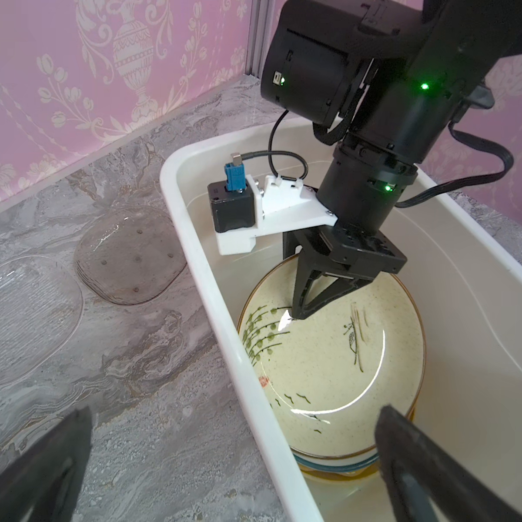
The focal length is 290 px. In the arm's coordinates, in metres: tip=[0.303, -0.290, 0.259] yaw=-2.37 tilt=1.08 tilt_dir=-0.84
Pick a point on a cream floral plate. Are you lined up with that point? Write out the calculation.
Cream floral plate: at (329, 361)
Where the gripper would land if it went straight down: (216, 459)
Error right in the picture ≈ 0.107 m
Error up in the picture ≈ 0.071 m
Picture right, in the arm's axes = (cos(yaw), sin(yaw)) = (cos(-2.37), sin(-2.37)) = (-0.717, -0.697)
Picture up, in the arm's axes = (-sin(yaw), cos(yaw)) = (0.697, -0.717)
Move = error right × picture right + error up × picture up = 0.107 × (-0.717, -0.697) + 0.071 × (0.697, -0.717) = (-0.027, -0.125) m
New position = tip + move = (0.303, -0.290) + (-0.027, -0.125) = (0.276, -0.415) m
Distance to move = √((-0.027)² + (-0.125)²) = 0.128 m
Lined up (within 0.02 m)? 0.128 ≥ 0.02, so no
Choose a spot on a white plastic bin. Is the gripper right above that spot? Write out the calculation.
White plastic bin: at (203, 271)
Where the gripper would land if it went straight down: (216, 459)
Error right in the picture ≈ -0.015 m
Error up in the picture ≈ 0.095 m
Picture right, in the arm's axes = (cos(yaw), sin(yaw)) = (cos(-2.37), sin(-2.37)) = (-0.717, -0.697)
Picture up, in the arm's axes = (-sin(yaw), cos(yaw)) = (0.697, -0.717)
Move = error right × picture right + error up × picture up = -0.015 × (-0.717, -0.697) + 0.095 × (0.697, -0.717) = (0.077, -0.058) m
New position = tip + move = (0.303, -0.290) + (0.077, -0.058) = (0.380, -0.348) m
Distance to move = √(0.077² + (-0.058)²) = 0.096 m
Lined up (within 0.02 m)? 0.096 ≥ 0.02, so no
